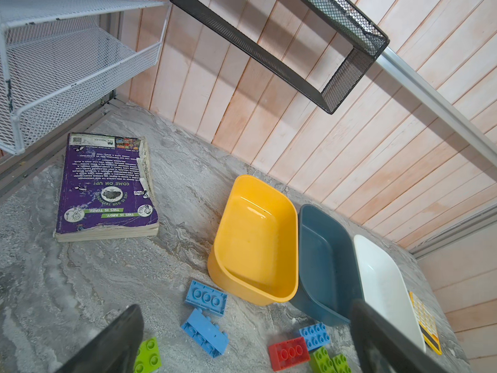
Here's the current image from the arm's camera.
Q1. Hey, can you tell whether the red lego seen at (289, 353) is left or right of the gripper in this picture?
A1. right

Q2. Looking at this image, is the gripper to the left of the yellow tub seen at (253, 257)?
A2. yes

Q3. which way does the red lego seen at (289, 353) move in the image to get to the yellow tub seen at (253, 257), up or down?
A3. up

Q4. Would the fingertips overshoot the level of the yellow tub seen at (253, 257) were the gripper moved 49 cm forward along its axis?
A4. yes

